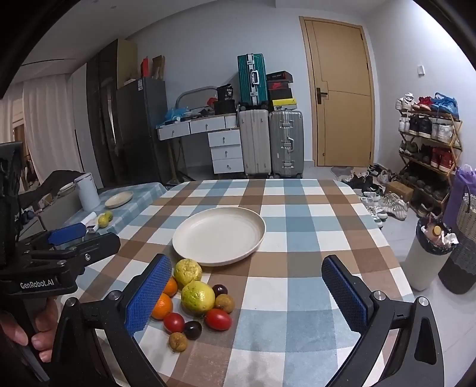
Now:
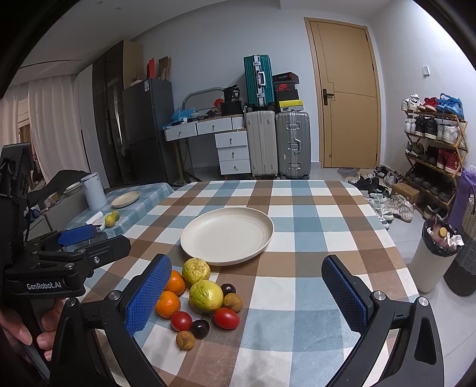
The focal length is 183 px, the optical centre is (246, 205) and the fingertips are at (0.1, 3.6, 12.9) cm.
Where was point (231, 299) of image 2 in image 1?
[222, 300]
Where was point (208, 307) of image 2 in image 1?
[200, 308]
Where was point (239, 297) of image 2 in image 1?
[231, 298]
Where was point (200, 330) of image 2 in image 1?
[192, 331]
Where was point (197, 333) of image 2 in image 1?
[190, 335]
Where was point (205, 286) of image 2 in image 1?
[196, 287]
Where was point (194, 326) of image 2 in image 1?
[187, 327]
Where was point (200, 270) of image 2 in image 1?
[191, 271]
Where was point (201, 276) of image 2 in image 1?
[192, 277]
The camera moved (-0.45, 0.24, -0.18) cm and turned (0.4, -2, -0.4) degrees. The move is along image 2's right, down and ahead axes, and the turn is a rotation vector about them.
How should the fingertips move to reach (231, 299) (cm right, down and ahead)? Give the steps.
In image 1: (222, 300)
Lens distortion: too large to triangulate
Depth: about 23.2 cm
Right of the camera: about -2.1 cm
Down from the camera: about 13.1 cm
From the fingertips = (right, down, depth) - fingertips = (-2.1, 13.1, 23.2) - (0.1, 3.6, 12.9) = (-2.2, 9.5, 10.3) cm
Between the fingers? no
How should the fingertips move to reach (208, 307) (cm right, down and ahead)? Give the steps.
In image 1: (200, 308)
Lens distortion: too large to triangulate
Depth: about 21.1 cm
Right of the camera: about -5.0 cm
Down from the camera: about 13.5 cm
From the fingertips = (right, down, depth) - fingertips = (-5.0, 13.5, 21.1) - (0.1, 3.6, 12.9) = (-5.1, 9.9, 8.2) cm
Between the fingers? no
